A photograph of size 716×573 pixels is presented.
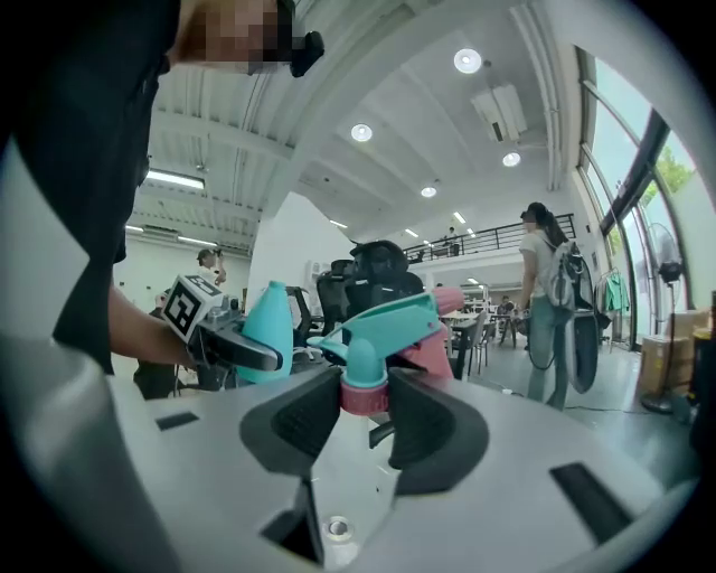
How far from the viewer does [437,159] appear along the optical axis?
3.950 metres

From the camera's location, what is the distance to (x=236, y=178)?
2.020 m

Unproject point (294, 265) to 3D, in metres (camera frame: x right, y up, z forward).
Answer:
(-1.508, 0.418, 3.485)

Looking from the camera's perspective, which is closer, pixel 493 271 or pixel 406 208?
pixel 493 271

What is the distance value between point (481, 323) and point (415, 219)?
517.5 cm

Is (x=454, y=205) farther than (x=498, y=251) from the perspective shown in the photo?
Yes

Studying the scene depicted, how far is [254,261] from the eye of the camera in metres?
2.797

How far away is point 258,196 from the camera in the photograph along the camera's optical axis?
2.562m

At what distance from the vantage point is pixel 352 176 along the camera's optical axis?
4645 millimetres

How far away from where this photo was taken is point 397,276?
67.4 centimetres

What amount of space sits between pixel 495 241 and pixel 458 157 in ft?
9.032

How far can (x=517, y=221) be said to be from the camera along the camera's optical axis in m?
3.854

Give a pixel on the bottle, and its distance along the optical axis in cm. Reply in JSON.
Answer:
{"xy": [270, 327], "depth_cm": 19.6}

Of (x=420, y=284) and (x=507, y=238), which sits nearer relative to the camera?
(x=420, y=284)

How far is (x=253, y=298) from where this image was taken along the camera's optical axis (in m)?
2.738

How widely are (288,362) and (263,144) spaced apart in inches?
93.12

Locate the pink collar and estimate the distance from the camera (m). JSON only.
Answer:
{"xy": [364, 395], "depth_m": 0.096}

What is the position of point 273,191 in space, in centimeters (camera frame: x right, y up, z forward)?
(-139.2, 142.6, 221.2)

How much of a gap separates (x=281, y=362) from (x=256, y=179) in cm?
306.5
